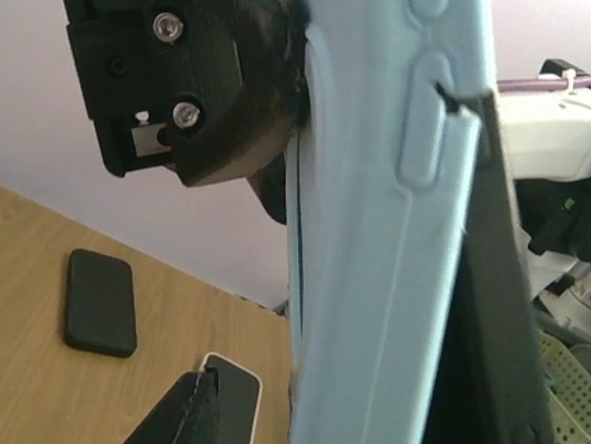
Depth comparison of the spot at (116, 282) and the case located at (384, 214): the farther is the spot at (116, 282).
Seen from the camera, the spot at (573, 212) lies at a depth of 15.6 in.
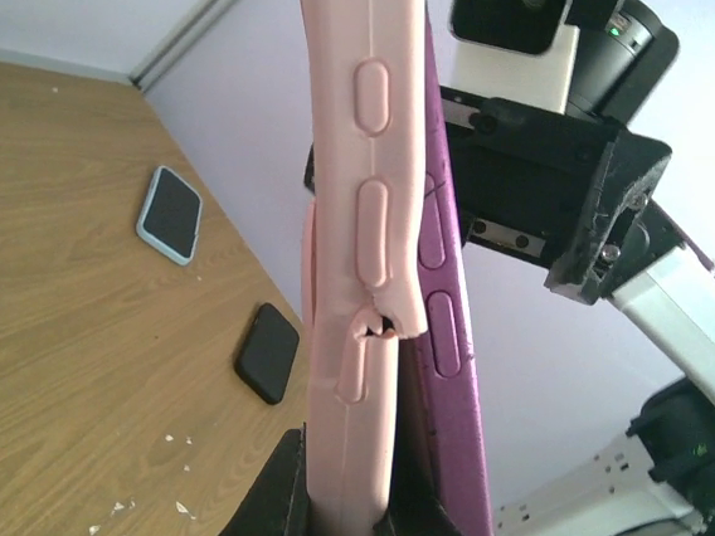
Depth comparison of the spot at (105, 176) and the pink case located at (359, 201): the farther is the spot at (105, 176).
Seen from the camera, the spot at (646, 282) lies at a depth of 12.2 in.
